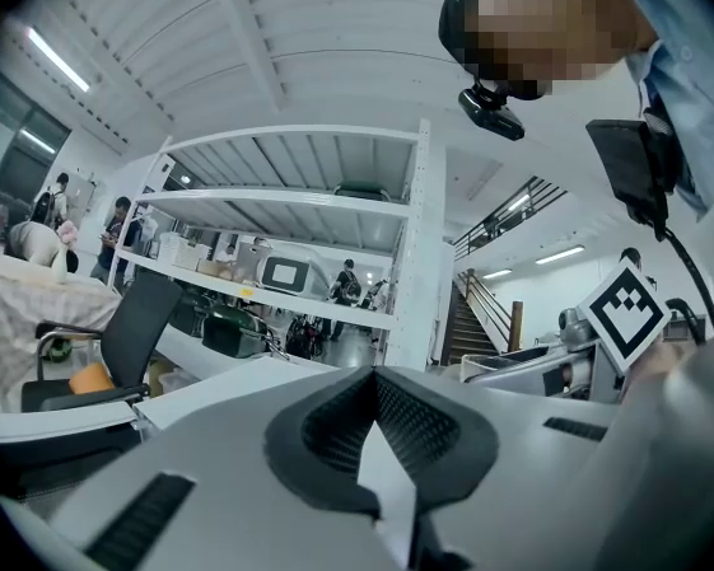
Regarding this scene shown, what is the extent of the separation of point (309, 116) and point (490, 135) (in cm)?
169.6

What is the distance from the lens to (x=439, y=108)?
4.151ft

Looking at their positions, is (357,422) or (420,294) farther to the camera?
(420,294)

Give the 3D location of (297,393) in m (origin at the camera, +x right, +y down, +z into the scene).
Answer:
(-0.028, 0.050, 0.082)

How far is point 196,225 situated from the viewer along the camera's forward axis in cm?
141.8

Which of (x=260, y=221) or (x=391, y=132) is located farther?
(x=260, y=221)

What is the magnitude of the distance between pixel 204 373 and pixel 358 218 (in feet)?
3.22

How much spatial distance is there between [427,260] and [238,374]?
3.556 feet

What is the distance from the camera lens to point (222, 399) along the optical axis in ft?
0.61

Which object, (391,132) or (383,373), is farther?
(391,132)

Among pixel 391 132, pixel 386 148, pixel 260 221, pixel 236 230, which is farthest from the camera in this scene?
pixel 236 230

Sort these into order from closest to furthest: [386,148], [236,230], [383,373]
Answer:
[383,373] → [386,148] → [236,230]

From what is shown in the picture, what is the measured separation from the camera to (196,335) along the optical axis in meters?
0.95

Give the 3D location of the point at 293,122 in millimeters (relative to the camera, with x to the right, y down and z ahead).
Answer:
(-634, -1533, 1435)

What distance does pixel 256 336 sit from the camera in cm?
101.3

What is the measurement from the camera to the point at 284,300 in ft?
2.23

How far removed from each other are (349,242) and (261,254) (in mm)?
554

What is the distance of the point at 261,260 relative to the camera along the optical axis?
91.8 cm

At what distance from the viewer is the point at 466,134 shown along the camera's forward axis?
1239mm

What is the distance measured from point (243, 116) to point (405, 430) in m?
2.74

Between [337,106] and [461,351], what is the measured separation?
13.319ft

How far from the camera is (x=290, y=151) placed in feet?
3.26

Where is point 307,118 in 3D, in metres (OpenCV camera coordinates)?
(-0.491, -1.539, 1.405)
